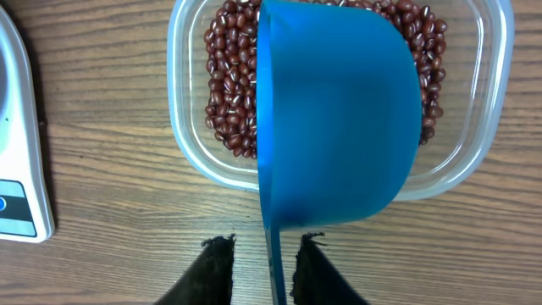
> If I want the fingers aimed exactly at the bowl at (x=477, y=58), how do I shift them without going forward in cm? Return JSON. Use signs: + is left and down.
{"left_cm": -14.1, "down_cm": -5.2}
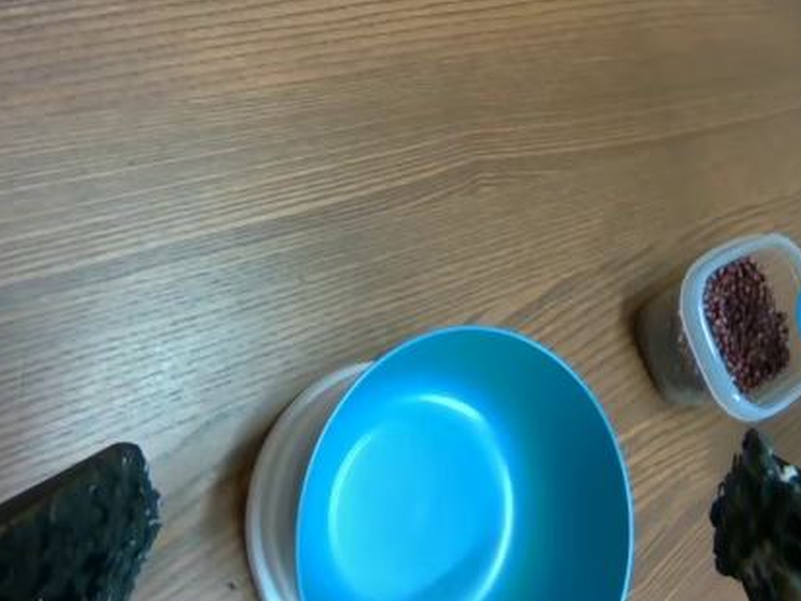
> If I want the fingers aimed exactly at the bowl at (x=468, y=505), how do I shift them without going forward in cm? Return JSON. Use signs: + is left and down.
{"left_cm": -1.0, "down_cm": 19.6}
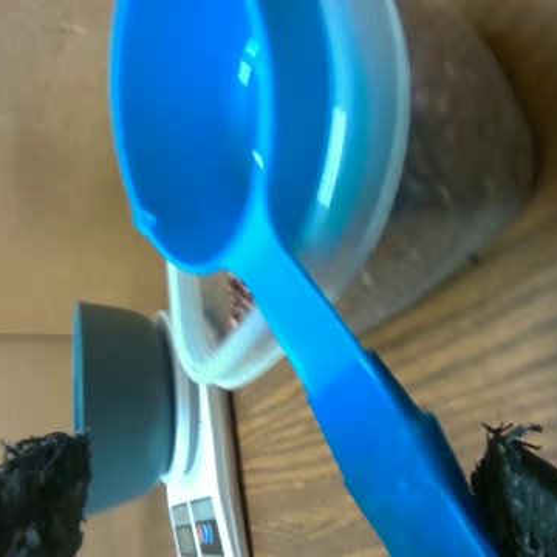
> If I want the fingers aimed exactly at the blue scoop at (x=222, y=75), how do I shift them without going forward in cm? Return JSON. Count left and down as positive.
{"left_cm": 2.4, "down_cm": -6.2}
